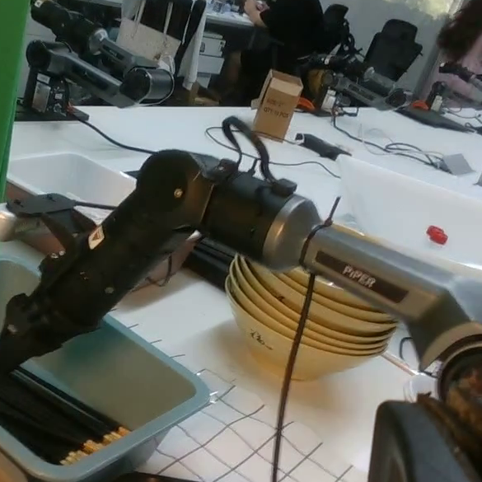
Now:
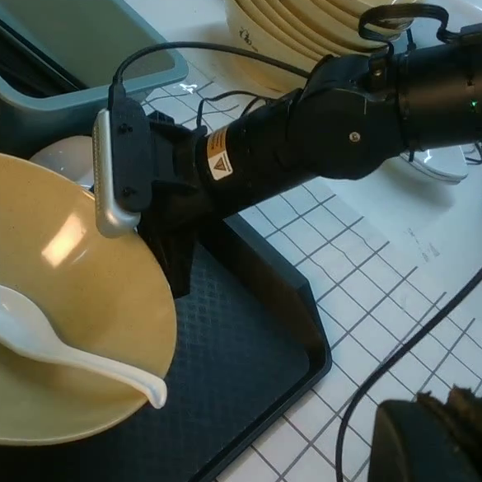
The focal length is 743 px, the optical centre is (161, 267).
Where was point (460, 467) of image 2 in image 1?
on the gripper
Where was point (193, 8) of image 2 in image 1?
[202, 312]
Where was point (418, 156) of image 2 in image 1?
hidden
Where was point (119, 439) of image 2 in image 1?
out of view
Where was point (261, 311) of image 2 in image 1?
out of view
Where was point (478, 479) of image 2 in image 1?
on the gripper
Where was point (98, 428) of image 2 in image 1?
out of view
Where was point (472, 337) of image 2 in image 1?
out of view
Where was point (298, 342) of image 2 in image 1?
out of view
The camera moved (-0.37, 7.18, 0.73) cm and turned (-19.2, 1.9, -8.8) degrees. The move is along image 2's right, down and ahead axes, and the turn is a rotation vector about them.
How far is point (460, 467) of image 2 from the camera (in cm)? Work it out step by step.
In image 1: it moves with the camera, so can't triangulate
Estimated depth ≈ 9.5 cm
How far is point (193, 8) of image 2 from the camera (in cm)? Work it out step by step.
In image 1: (202, 312)
Lens distortion: small
With the camera's turn undone = (202, 312) rotated by (19.2, -1.9, 8.8) degrees = (190, 63)
Disparity in y = 63 - 8 = 55 px
Pixels from centre = 63 - 267 = -204 px
Depth = (focal length · move down - pixels from centre · move ahead) / disparity = (743 · 7.18 - (-204) · 0.73) / 55 = (5334.74 - (-148.92)) / 55 = 5483.66 / 55 = 99.7 cm
